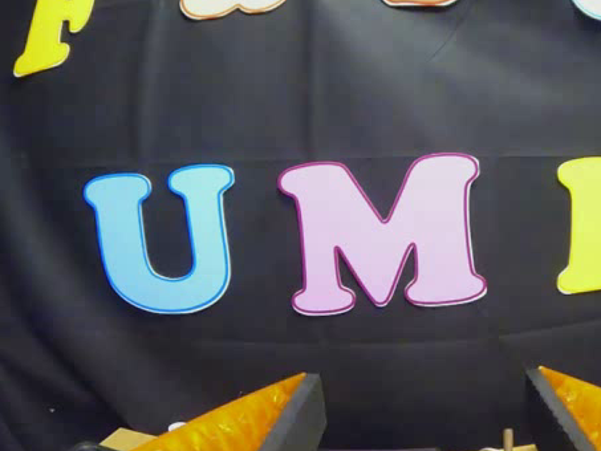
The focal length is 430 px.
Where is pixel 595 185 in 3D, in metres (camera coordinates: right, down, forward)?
(0.542, -0.082, 0.672)

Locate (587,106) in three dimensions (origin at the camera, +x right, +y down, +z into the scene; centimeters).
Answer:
(52.8, -25.8, 65.9)

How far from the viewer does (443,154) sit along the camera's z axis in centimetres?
71.0

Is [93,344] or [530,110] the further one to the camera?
[93,344]

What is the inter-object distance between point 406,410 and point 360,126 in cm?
63.2

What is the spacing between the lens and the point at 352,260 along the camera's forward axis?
0.76 meters

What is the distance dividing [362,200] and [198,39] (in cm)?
48.3

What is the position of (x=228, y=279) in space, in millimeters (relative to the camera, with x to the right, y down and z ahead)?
(-137, 114, 803)

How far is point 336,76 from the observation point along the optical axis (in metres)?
0.73

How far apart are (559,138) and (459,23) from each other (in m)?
0.31

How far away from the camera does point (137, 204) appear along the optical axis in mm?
818

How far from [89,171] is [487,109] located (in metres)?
0.80

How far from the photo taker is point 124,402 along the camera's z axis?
86.5 centimetres

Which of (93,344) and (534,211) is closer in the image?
(534,211)

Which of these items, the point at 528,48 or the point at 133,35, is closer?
the point at 528,48

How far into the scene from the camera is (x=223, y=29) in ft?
2.48

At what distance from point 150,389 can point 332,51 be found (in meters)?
0.87

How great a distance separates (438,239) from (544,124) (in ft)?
1.04

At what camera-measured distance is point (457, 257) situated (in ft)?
2.39

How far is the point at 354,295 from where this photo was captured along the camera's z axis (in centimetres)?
76.7

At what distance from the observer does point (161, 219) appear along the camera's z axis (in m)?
0.82
